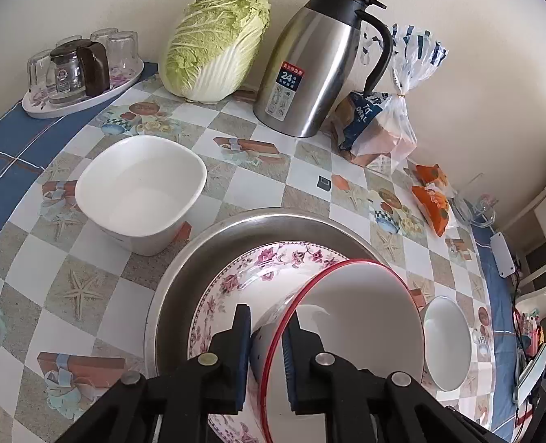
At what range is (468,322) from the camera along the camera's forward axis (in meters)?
0.308

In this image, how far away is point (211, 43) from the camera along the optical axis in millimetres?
275

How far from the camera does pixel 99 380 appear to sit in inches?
5.38

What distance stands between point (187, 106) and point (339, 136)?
0.878 ft

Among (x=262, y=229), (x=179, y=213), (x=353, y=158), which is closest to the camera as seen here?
(x=179, y=213)

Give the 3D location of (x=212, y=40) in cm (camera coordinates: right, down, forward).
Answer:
(-7.9, -25.4, 27.2)

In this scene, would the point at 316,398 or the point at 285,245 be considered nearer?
the point at 316,398

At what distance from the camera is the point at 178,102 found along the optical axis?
371mm

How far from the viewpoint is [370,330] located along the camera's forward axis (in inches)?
5.80

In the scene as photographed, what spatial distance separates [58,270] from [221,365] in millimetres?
216

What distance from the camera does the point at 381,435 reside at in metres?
0.050

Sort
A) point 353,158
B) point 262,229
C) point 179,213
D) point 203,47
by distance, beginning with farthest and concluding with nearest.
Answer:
point 353,158
point 203,47
point 262,229
point 179,213

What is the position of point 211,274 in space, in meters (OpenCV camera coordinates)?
(-0.043, 0.036, 0.168)

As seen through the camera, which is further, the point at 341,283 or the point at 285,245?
the point at 285,245

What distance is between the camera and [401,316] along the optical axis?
13.4 cm

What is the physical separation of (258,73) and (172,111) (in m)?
0.207

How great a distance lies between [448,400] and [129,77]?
0.758 metres

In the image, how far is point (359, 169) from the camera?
0.415 metres

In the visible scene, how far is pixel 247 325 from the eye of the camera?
9.7 cm

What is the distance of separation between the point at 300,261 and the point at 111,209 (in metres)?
0.200

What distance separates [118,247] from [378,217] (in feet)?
1.136

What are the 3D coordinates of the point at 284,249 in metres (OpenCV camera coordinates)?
(0.009, 0.023, 0.202)

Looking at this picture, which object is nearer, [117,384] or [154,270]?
[117,384]
